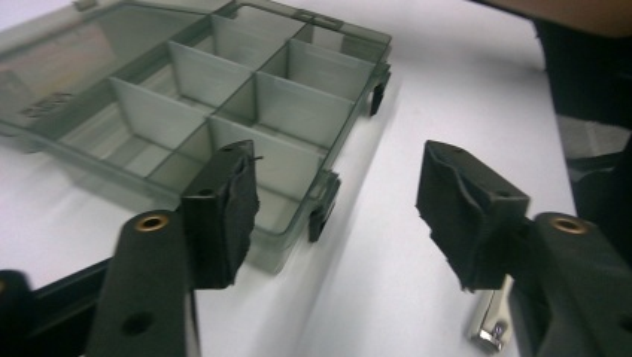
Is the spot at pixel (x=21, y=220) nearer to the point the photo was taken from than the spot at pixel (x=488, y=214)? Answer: no
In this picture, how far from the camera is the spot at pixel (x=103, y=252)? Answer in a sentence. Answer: The spot at pixel (x=103, y=252) lies at roughly 6.1 inches from the camera.
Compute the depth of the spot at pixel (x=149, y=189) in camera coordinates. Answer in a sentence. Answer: Seen from the camera, the spot at pixel (x=149, y=189) lies at a depth of 5.3 inches.
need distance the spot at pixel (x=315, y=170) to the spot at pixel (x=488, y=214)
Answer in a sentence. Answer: The direct distance between the spot at pixel (x=315, y=170) and the spot at pixel (x=488, y=214) works out to 3.8 inches.
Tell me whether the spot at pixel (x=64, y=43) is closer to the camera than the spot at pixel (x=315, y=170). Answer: no
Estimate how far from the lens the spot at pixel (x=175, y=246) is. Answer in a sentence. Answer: The spot at pixel (x=175, y=246) lies at roughly 2.6 inches from the camera.
